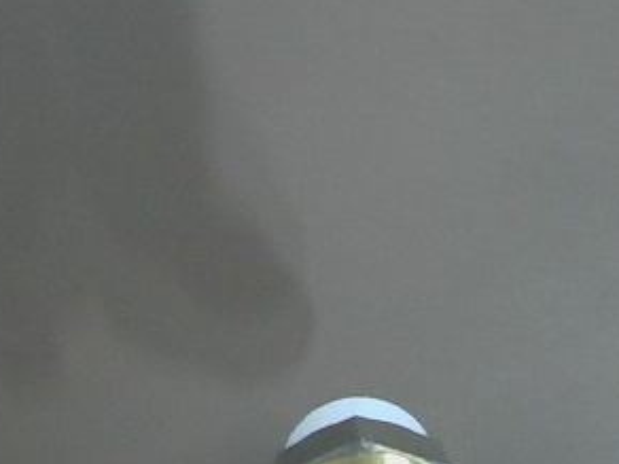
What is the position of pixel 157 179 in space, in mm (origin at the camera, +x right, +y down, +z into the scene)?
(-39, -14, 251)

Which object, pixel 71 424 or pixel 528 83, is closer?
pixel 528 83

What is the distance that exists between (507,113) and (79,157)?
11.0 cm

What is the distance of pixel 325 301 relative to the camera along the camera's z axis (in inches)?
10.26

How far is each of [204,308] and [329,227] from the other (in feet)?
0.128

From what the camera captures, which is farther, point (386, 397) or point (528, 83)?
point (386, 397)

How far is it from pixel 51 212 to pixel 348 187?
76 millimetres

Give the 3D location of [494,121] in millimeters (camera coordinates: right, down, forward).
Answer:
(47, -28, 249)

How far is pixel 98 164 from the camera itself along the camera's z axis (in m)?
0.250

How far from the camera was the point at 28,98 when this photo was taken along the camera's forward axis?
24.6 centimetres

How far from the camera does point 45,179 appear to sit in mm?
251

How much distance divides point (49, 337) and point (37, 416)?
0.022 metres

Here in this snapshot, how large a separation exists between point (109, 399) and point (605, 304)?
5.23 inches

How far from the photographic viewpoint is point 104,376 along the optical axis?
0.264m

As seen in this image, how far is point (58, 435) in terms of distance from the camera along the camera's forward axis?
0.268m

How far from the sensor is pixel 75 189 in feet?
0.825

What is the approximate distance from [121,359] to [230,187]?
54 mm

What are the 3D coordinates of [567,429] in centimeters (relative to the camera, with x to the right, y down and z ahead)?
(6.9, 5.2, 27.0)

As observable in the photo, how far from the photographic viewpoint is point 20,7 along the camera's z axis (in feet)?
0.788

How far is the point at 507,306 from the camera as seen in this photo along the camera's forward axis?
261 millimetres

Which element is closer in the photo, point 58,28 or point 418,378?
point 58,28
